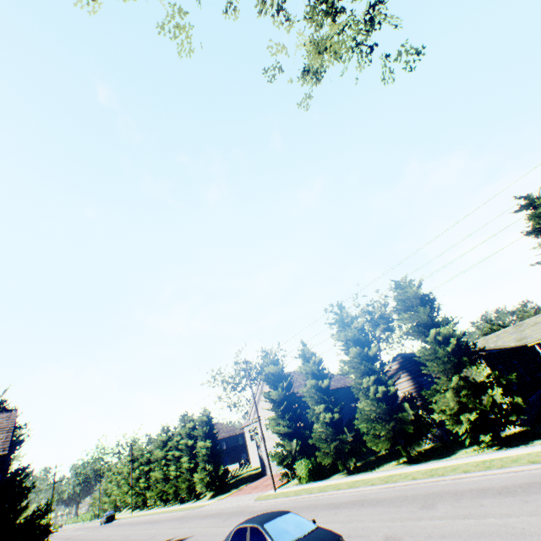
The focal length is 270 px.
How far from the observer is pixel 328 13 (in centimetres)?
818

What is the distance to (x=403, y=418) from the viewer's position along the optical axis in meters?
17.9

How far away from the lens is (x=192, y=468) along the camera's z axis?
3962cm

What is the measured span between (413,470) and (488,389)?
6183 millimetres

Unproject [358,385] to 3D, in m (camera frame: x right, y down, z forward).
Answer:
(6.54, 8.48, 20.02)

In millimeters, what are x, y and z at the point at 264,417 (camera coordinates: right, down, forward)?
(-858, 19841, 36594)

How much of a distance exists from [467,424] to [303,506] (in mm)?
10396

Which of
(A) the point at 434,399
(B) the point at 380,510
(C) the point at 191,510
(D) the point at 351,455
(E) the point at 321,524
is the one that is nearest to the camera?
(B) the point at 380,510

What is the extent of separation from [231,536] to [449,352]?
14727 mm

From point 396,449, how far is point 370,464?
2.54 meters

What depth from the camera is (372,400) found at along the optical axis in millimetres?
19547

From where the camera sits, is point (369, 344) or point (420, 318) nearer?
point (420, 318)

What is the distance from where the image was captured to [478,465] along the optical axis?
12.4m

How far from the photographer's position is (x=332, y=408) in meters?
23.1

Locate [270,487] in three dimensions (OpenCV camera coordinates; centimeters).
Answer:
(4, 2162, 2697)

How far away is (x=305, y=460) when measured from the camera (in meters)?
22.9

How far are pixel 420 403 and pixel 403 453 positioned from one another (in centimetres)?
430

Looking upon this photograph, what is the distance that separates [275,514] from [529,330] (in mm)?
29687

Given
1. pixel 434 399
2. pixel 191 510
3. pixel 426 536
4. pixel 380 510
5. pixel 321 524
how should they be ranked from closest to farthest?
pixel 426 536, pixel 380 510, pixel 321 524, pixel 434 399, pixel 191 510

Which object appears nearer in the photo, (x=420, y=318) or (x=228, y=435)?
(x=420, y=318)

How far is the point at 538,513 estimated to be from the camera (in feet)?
23.8

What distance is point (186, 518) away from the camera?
25.8 m

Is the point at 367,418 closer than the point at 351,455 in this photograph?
Yes
